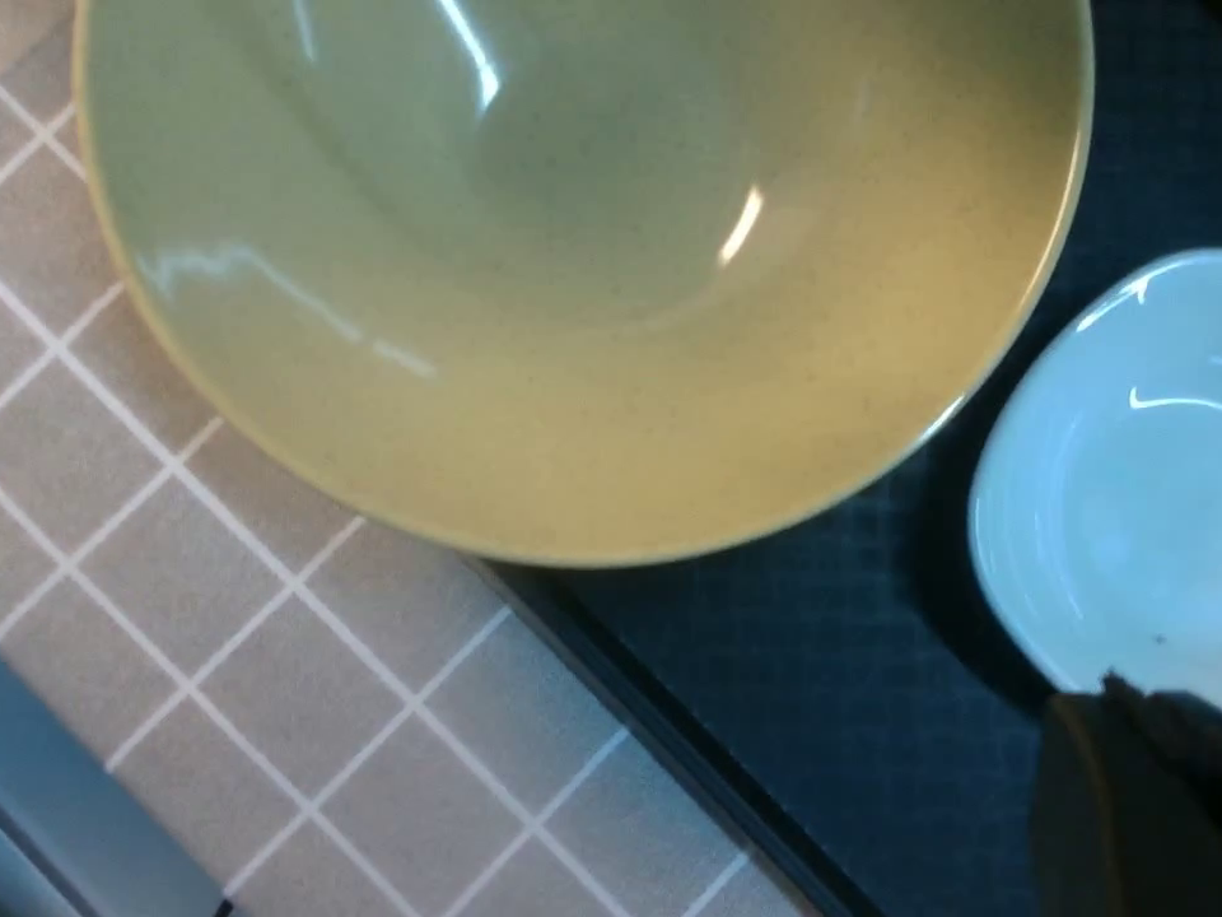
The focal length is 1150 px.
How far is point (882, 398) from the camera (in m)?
0.260
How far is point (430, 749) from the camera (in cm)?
32.3
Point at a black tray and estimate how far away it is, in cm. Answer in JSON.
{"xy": [806, 660], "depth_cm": 32.4}
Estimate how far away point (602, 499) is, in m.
0.261
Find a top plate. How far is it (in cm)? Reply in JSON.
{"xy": [584, 263], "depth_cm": 32.0}
